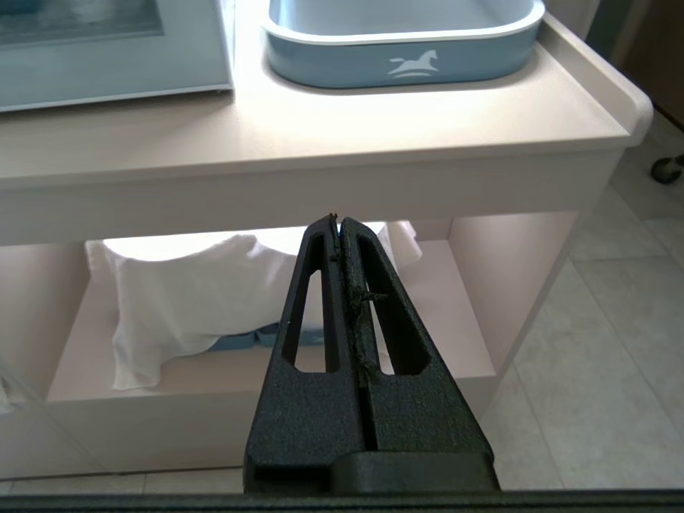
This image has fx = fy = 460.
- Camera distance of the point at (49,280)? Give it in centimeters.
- 81.2cm
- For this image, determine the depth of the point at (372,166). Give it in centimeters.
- 47.4cm
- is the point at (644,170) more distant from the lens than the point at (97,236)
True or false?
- true
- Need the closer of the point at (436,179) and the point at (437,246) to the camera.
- the point at (436,179)
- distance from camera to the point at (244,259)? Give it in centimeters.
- 72.3cm
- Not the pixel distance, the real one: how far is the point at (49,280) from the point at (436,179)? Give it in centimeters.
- 72.7cm
